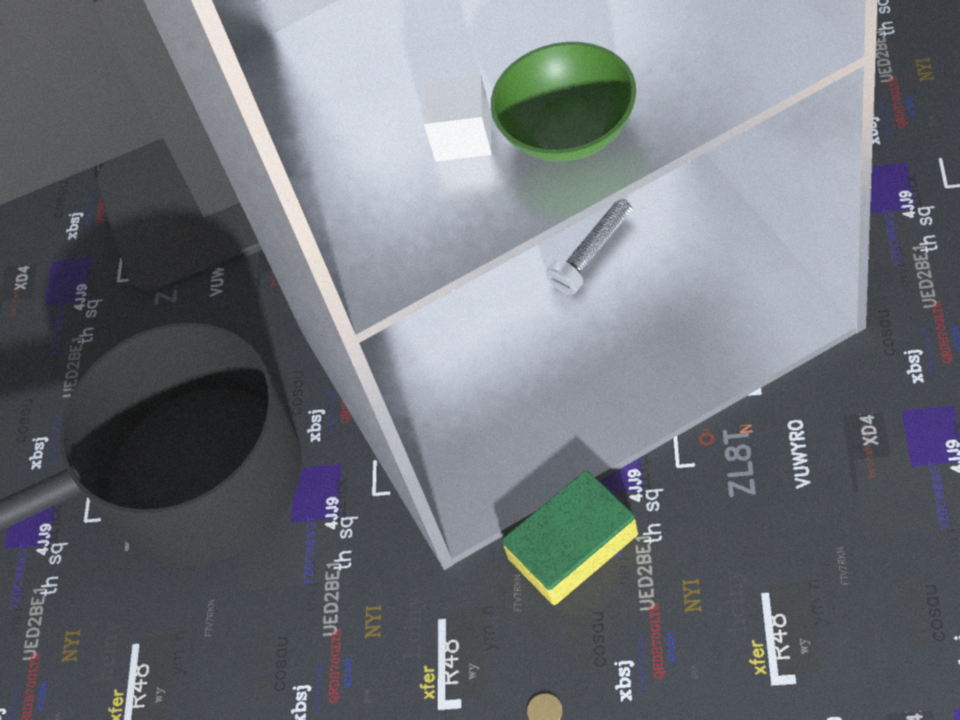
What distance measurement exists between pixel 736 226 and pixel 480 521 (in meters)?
0.336

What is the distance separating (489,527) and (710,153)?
15.31 inches

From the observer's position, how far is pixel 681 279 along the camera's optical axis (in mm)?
1360

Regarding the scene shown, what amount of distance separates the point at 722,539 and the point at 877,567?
4.50 inches

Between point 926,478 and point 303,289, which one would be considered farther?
point 926,478

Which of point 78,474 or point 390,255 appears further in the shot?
point 78,474

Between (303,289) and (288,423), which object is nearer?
(303,289)

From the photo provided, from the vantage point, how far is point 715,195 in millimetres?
1401

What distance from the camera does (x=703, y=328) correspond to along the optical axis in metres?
1.331

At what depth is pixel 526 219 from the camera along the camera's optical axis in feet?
3.367

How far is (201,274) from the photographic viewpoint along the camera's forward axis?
57.47 inches

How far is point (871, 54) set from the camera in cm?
105.1

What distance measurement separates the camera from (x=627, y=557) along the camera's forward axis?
48.91 inches

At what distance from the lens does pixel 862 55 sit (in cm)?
105.0

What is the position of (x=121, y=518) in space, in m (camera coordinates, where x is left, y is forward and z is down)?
(0.271, 1.248, 0.120)

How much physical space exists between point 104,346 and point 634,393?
469 millimetres

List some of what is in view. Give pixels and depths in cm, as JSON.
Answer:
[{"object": "bolt", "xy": [587, 249], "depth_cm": 136.7}, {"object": "sponge", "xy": [570, 537], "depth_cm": 122.4}]

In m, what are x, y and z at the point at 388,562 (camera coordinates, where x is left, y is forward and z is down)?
(0.071, 1.276, 0.156)
